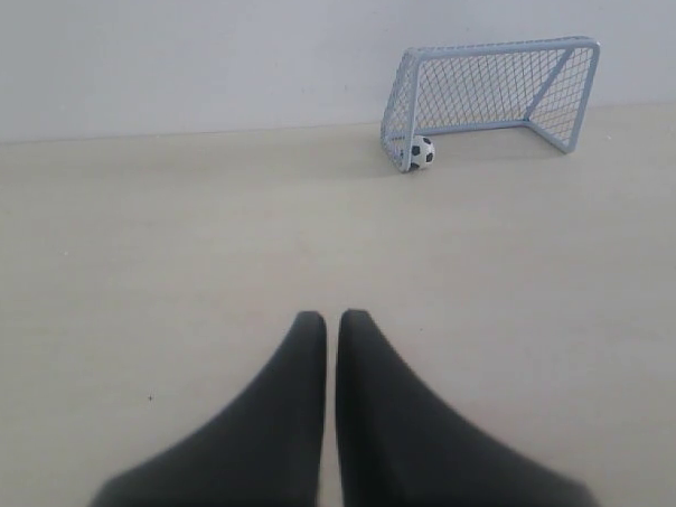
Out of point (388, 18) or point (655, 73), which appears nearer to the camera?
point (388, 18)

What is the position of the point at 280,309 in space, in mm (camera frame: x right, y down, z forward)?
(-43, 42, 414)

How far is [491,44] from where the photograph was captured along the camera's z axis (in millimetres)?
630

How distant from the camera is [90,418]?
0.34m

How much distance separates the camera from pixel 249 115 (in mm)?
683

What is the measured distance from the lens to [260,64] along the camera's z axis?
2.120 feet

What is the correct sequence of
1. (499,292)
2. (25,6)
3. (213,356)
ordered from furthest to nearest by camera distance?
(25,6) > (499,292) > (213,356)

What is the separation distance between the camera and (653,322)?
15.50 inches

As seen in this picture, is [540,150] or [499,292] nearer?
[499,292]

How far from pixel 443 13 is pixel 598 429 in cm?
50.0

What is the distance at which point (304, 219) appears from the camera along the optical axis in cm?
51.4

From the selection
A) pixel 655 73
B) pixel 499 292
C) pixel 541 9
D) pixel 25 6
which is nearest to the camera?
pixel 499 292

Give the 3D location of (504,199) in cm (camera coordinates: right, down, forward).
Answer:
(16.3, -5.3, 54.0)

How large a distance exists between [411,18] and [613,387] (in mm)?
472

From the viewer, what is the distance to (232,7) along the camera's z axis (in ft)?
1.97

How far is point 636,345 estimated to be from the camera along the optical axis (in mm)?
377

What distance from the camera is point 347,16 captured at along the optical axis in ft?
2.06

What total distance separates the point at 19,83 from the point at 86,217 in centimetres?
22.2

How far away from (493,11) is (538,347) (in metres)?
0.45

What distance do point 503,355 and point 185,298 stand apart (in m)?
0.24

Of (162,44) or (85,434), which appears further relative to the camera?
(162,44)

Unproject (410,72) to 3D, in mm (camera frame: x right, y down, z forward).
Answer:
(73, -183, 549)

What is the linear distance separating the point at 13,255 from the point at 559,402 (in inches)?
17.35
